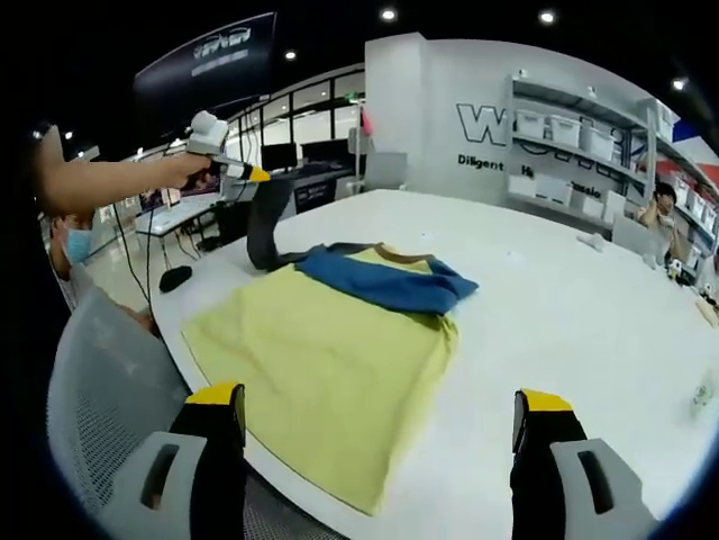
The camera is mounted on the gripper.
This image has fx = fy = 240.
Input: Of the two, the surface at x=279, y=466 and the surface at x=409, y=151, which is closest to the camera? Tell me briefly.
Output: The surface at x=279, y=466, I think.
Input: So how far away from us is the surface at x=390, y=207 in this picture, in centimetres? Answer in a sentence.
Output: I'd say 87.7 centimetres.
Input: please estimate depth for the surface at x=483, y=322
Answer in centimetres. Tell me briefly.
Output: 31.3 centimetres.
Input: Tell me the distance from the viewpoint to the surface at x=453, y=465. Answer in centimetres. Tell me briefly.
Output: 15.0 centimetres, roughly.
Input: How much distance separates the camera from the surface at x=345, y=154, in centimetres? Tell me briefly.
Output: About 262.2 centimetres from the camera.
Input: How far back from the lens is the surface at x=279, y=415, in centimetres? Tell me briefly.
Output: 19.7 centimetres or so.
